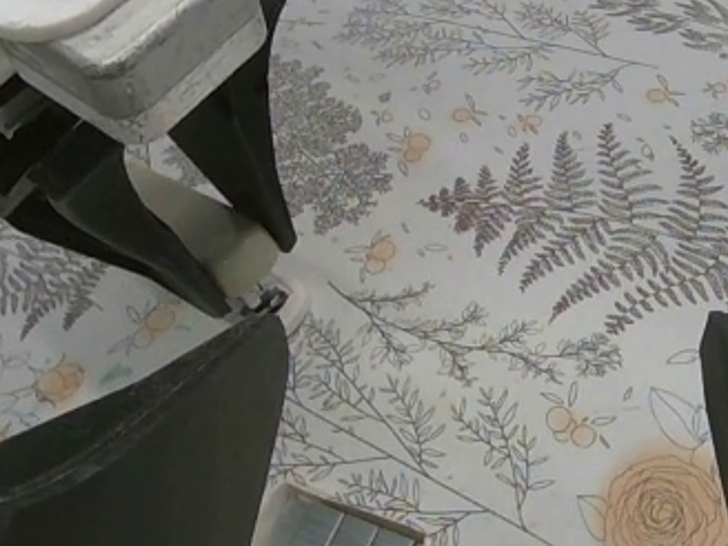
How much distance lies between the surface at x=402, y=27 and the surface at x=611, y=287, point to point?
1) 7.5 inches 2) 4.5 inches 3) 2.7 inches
1)
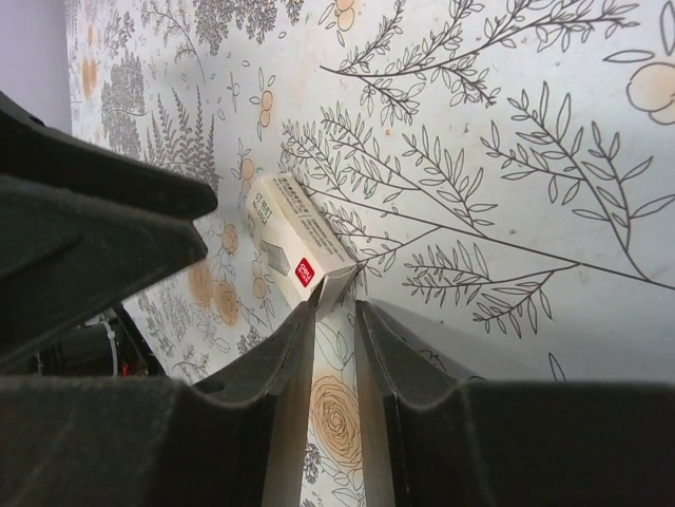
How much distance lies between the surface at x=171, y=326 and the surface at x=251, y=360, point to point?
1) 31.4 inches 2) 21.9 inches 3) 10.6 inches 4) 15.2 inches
3)
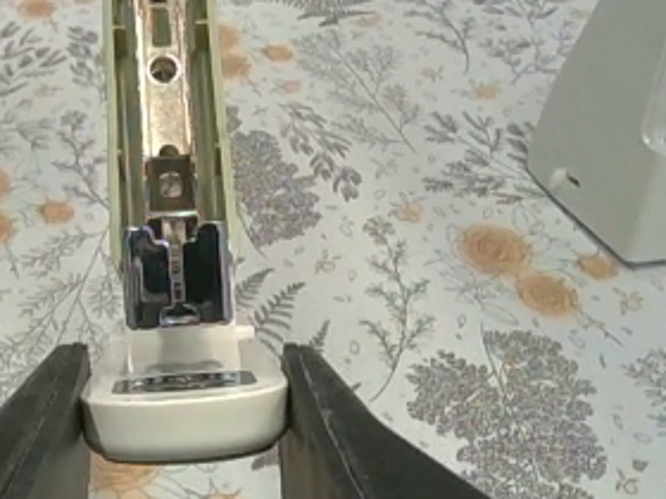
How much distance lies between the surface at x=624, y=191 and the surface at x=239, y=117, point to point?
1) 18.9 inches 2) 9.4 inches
2)
